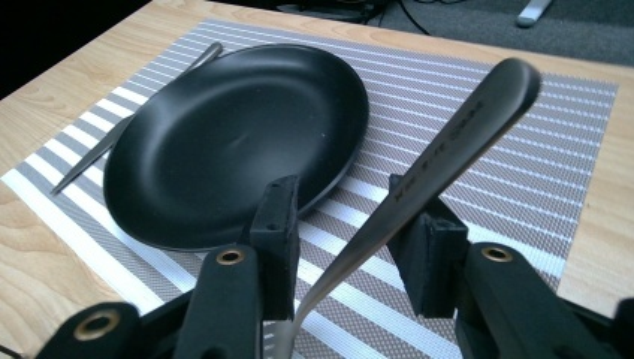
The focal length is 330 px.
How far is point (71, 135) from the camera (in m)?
0.341
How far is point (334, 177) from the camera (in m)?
0.202
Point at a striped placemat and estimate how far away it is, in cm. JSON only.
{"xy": [522, 150], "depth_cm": 21.3}
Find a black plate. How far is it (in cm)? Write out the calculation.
Location: (225, 150)
Edge pixels: (105, 199), (365, 91)
Apparent size = sqrt((365 - 105)**2 + (199 - 91)**2) = 282 px
True size ~ 20.4 cm
Depth = focal length * true size / apparent size = 330 * 20.4 / 282 = 23.9 cm
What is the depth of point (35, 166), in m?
0.323
